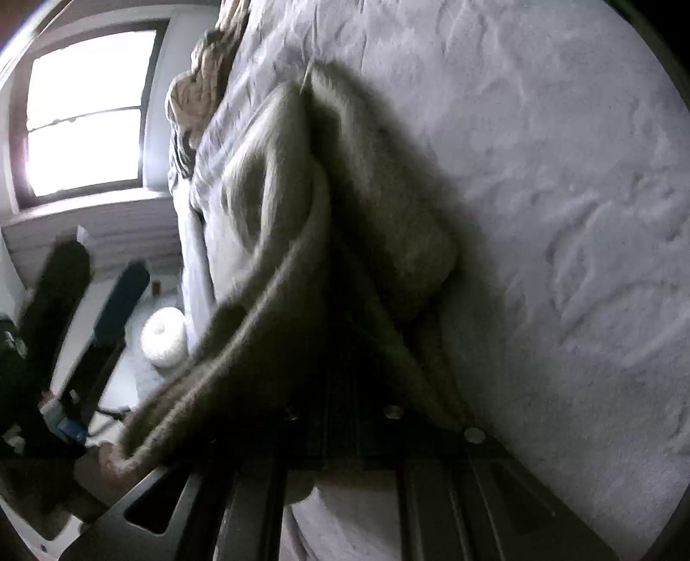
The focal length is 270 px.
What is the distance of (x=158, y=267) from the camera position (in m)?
2.091

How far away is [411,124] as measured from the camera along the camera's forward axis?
0.082m

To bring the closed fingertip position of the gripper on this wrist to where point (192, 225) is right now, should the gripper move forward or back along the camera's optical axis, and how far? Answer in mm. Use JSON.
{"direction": "forward", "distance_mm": 581}

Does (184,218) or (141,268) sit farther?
(184,218)

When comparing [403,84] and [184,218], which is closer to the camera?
[403,84]

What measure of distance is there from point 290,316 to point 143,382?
1.846 meters

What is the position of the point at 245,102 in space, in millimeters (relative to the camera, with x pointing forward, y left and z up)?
(217, 99, 206)

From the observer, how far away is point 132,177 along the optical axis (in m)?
1.525

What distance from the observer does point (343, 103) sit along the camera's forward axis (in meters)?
0.111

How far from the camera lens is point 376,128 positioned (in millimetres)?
104

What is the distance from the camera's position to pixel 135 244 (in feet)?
5.719

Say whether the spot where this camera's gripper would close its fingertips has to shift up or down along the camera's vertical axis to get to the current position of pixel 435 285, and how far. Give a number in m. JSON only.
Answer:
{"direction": "up", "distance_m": 0.040}

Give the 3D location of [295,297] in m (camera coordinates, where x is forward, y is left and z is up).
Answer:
(0.092, 0.015, -0.001)

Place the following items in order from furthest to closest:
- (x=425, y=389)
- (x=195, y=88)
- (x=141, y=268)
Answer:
(x=195, y=88) > (x=141, y=268) > (x=425, y=389)

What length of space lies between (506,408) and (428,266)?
5.6 cm

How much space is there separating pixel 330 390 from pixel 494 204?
8.2 centimetres

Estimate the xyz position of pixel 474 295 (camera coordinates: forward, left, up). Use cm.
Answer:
(8.1, -4.6, 0.0)

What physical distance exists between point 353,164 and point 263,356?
0.286 ft

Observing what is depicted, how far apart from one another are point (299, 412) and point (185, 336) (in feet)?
5.422

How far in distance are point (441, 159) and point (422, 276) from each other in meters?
0.041

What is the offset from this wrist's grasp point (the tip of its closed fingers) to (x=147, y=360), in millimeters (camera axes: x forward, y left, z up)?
(1272, 1276, -406)

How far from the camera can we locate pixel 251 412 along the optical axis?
3.13 inches

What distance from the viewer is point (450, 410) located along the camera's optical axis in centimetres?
8.5

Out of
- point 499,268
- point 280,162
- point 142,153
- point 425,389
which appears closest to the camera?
point 499,268

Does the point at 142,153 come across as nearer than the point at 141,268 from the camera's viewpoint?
No

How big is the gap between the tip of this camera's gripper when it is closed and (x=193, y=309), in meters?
0.756

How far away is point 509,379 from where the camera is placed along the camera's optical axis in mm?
68
